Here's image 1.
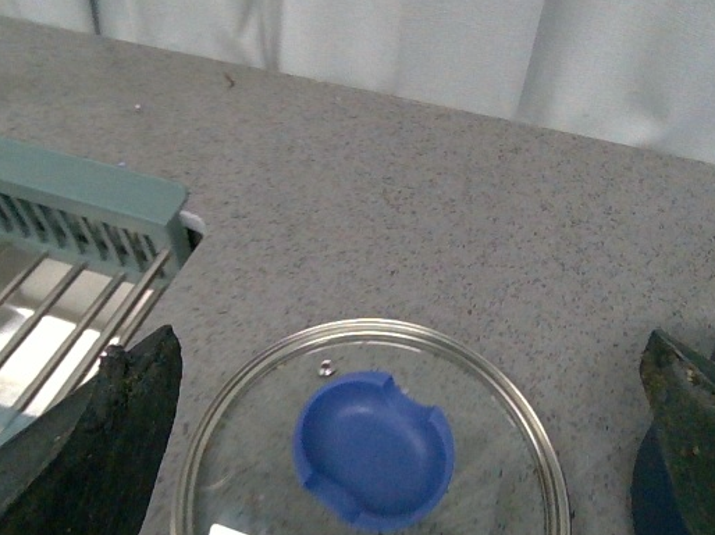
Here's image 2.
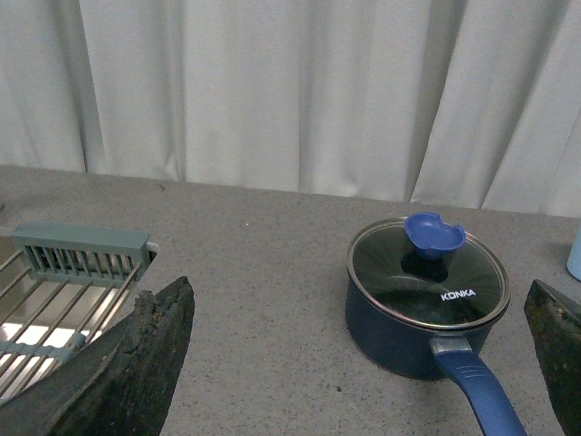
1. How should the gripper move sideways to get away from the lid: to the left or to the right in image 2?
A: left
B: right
A
